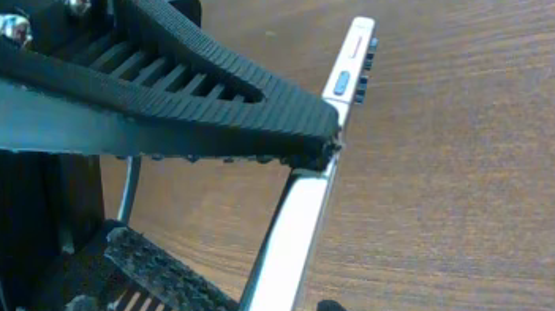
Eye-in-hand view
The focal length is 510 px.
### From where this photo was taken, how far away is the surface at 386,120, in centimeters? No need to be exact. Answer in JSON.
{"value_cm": 40}

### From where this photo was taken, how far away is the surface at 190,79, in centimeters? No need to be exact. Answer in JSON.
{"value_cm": 10}

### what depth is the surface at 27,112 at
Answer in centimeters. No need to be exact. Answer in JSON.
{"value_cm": 8}

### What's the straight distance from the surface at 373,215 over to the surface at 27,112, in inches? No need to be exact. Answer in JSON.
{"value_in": 13}

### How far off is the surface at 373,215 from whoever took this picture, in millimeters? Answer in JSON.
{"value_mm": 379}

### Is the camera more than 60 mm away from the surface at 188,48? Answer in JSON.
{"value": true}

